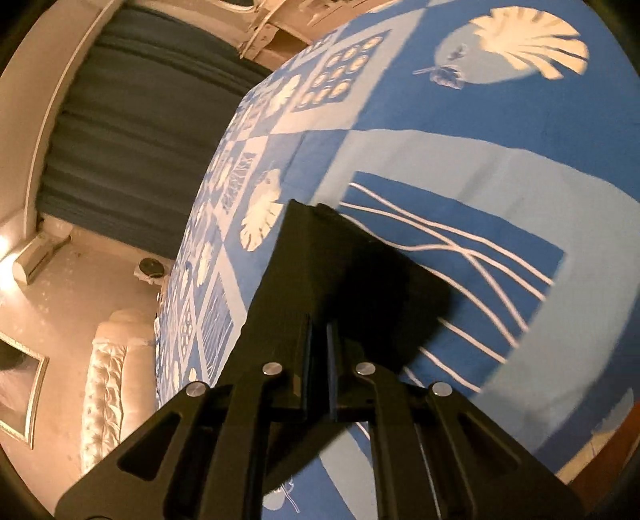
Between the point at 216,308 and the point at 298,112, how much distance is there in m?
0.364

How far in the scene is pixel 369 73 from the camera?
0.215 metres

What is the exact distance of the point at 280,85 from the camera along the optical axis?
0.548 metres

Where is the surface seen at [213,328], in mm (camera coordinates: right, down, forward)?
(-186, 124, 401)

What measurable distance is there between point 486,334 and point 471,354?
11 millimetres

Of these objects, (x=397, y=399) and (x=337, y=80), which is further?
(x=337, y=80)

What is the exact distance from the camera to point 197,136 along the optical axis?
2.409 m

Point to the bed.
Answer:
(520,131)

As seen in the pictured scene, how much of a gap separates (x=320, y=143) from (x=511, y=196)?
213 mm

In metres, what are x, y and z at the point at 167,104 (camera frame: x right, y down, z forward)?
(-1.763, -1.802, 2.049)

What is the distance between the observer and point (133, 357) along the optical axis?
1.317 meters

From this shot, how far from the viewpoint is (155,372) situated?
1301 mm

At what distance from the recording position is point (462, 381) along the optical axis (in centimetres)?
8.9

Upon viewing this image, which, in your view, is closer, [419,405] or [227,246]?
[419,405]

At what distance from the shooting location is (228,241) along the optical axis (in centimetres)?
44.4

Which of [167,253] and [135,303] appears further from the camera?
[167,253]

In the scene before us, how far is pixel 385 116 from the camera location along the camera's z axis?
0.178 metres

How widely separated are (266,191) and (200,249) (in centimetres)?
46.3
